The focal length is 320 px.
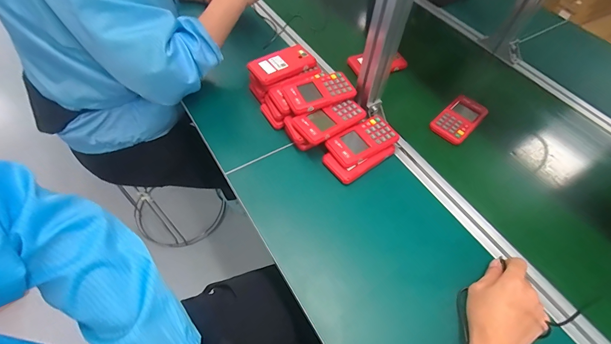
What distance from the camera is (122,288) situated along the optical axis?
0.340 metres

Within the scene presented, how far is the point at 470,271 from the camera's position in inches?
18.33

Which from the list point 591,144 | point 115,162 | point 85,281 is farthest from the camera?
point 591,144

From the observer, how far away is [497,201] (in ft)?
4.856

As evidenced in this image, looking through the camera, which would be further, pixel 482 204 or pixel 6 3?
pixel 482 204

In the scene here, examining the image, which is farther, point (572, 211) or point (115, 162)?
point (572, 211)

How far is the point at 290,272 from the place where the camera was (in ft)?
1.567

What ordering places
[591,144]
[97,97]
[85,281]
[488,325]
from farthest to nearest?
1. [591,144]
2. [97,97]
3. [488,325]
4. [85,281]

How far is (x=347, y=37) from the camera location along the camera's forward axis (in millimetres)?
1147

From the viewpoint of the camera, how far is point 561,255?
1353 millimetres

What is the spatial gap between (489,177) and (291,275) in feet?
4.479

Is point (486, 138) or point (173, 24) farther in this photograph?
point (486, 138)

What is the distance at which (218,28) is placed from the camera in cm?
61.4

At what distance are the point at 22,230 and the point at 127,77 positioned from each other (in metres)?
0.356

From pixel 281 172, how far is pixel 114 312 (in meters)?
0.321

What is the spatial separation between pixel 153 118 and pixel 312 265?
49.1 centimetres

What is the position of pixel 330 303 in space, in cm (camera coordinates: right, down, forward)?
(3.6, 18.7, 45.1)

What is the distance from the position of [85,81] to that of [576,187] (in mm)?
1721

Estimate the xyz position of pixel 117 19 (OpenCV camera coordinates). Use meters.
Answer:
(-0.292, -0.237, 0.494)

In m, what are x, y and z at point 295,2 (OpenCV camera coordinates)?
(-0.030, -0.537, 1.006)

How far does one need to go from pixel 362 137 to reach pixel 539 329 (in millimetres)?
372

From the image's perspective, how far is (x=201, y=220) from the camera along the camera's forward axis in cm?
150.8

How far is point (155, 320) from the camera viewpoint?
0.334 m
